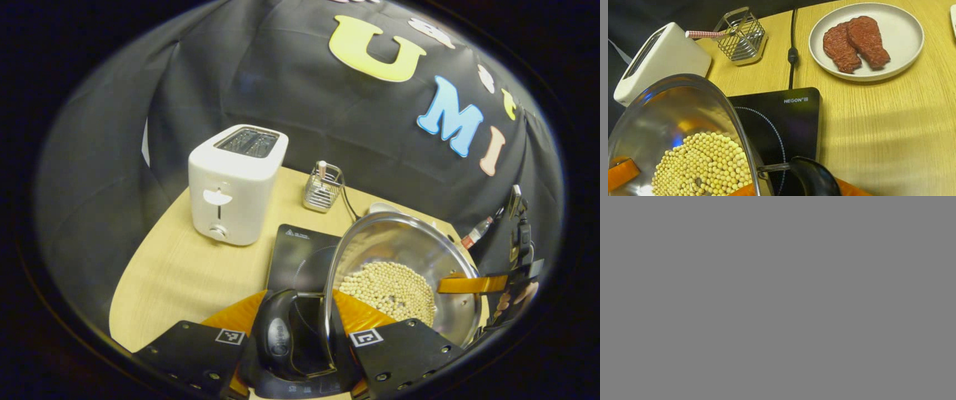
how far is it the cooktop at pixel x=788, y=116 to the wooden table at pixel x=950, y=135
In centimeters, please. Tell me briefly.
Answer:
About 21.5 cm, straight-line.
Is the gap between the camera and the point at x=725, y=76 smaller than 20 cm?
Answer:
no
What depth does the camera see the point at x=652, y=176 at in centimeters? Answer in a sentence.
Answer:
The point at x=652, y=176 sits about 21.5 cm away.
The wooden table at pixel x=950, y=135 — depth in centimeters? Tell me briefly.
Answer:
Looks like 18.9 cm.
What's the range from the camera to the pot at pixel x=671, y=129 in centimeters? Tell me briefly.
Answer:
22.0 cm.
